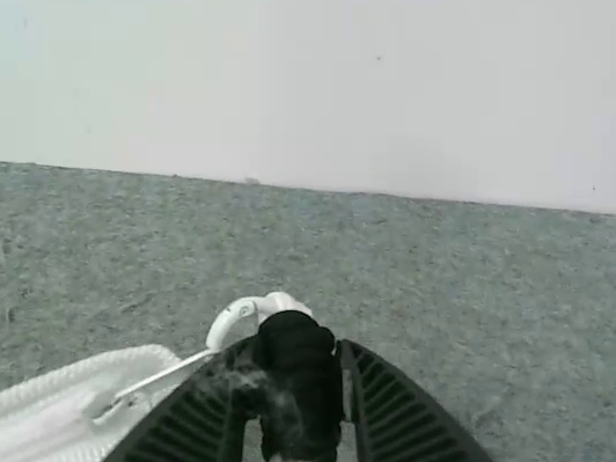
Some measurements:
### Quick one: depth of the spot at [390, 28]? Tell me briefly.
The depth of the spot at [390, 28] is 38.2 cm.

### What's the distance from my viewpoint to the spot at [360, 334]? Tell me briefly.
The depth of the spot at [360, 334] is 34.3 cm.

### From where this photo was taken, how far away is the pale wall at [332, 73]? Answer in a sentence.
The distance between the lens and the pale wall at [332, 73] is 41.3 cm.

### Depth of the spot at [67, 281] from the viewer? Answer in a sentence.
The photo places the spot at [67, 281] at a depth of 37.5 cm.

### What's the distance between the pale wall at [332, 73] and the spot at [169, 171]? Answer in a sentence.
Measured point to point, the pale wall at [332, 73] and the spot at [169, 171] are 17.8 cm apart.

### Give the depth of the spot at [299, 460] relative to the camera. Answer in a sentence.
From the lens, the spot at [299, 460] is about 11.1 cm away.

